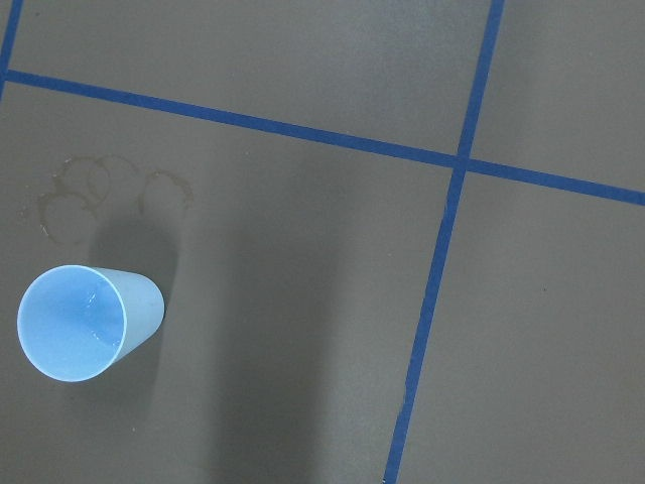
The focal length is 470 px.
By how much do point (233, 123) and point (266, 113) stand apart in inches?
1.14

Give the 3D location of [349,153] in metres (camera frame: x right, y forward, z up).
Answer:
(0.021, 0.374, 0.070)

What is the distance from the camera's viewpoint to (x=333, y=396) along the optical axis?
0.375 meters

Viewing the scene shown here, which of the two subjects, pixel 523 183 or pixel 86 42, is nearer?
pixel 523 183

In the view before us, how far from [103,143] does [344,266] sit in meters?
0.229

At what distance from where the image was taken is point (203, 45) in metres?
0.386

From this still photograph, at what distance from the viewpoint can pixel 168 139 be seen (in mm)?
389

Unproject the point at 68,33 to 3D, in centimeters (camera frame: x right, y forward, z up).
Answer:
(-21.9, 39.8, 17.7)

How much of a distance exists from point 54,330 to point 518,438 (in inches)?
14.15

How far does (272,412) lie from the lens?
38.0 cm

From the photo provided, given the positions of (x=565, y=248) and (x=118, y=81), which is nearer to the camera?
(x=565, y=248)

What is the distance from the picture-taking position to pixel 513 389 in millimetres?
362

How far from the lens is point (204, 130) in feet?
1.265

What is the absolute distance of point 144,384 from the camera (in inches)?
15.34

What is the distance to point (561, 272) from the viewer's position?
0.358m

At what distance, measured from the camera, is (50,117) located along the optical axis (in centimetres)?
39.9

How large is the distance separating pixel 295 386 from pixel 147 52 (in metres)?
0.304

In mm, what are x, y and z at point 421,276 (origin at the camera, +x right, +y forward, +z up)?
(78, 369, -29)

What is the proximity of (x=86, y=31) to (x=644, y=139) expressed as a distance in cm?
46.1

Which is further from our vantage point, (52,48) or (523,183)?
(52,48)

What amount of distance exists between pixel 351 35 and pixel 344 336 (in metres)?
0.242
